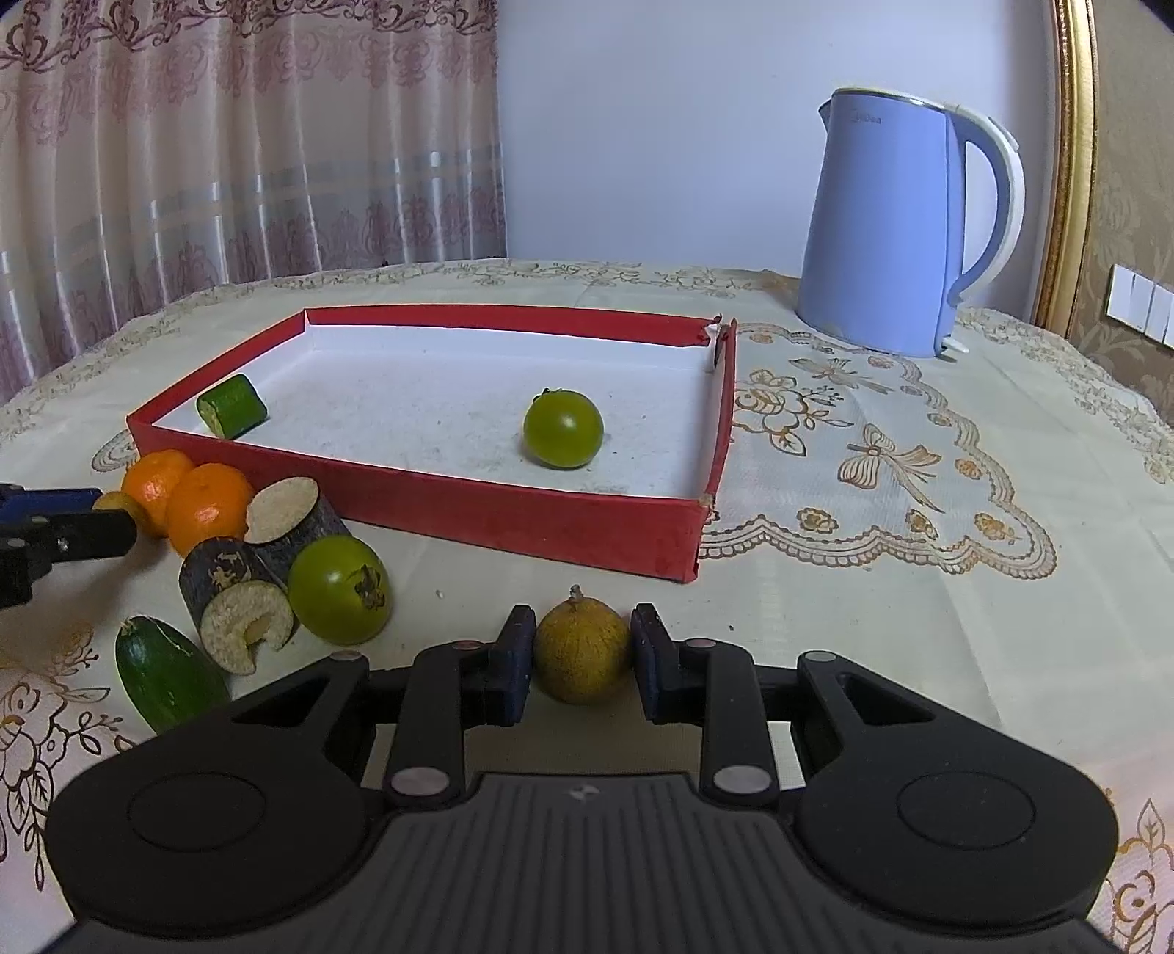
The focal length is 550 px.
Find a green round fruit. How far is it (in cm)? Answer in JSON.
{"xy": [340, 591], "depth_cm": 15.4}
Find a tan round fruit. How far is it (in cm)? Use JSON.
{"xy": [580, 643], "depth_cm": 12.8}
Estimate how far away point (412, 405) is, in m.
0.304
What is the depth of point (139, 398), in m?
0.348
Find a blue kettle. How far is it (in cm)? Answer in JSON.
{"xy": [882, 282], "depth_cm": 38.7}
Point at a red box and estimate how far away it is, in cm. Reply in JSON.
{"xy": [360, 372], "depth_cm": 34.5}
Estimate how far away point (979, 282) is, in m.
0.347
